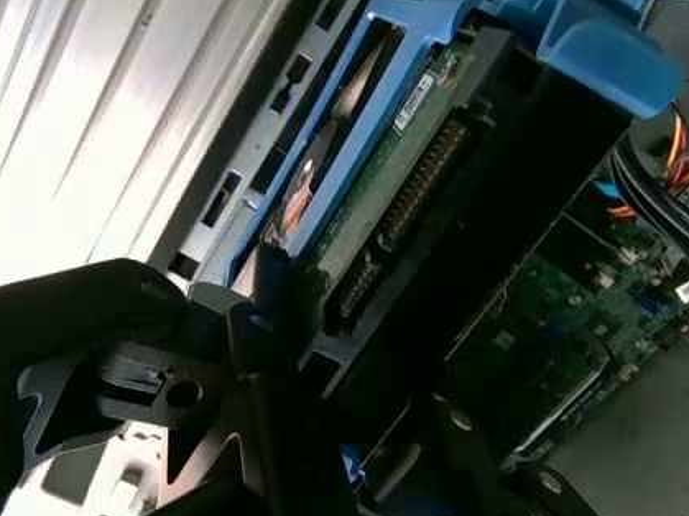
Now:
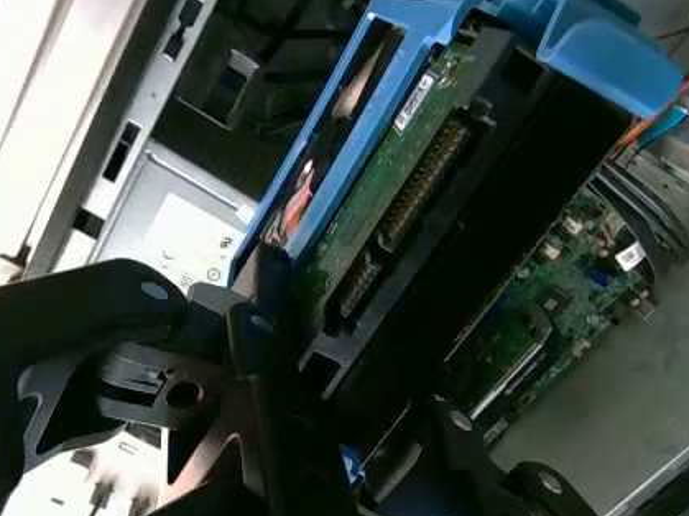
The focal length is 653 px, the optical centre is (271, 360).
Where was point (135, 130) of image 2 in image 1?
[236, 179]
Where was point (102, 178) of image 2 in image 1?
[201, 223]
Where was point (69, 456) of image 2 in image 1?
[119, 474]
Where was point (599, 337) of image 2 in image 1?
[647, 362]
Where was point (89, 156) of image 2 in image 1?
[191, 204]
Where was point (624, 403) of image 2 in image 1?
[675, 428]
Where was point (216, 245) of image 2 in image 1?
hidden
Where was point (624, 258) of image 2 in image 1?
[683, 291]
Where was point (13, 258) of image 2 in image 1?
hidden
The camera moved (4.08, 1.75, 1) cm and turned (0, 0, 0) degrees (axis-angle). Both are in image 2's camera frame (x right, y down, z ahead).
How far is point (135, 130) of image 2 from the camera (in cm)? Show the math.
Same point in image 1: (236, 179)
Lens distortion: small
Corrected for the turn = (236, 179) rotated by (0, 0, 0) degrees = (236, 179)
Shift in x = 236 - 135 = 101 px
Pixels from centre = 236 - 271 = -35 px
Depth = (focal length × move right - pixels from centre × move ahead) / shift = (653 × 4.08 - (-35) × 1) / 101 = (2664.24 - (-35)) / 101 = 2699.24 / 101 = 26.7 cm
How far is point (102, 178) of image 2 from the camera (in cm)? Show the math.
Same point in image 1: (201, 223)
Lens distortion: small
Corrected for the turn = (201, 223) rotated by (0, 0, 0) degrees = (201, 223)
Shift in x = 201 - 102 = 99 px
Pixels from centre = 201 - 271 = -70 px
Depth = (focal length × move right - pixels from centre × move ahead) / shift = (653 × 4.08 - (-70) × 1) / 99 = (2664.24 - (-70)) / 99 = 2734.24 / 99 = 27.6 cm
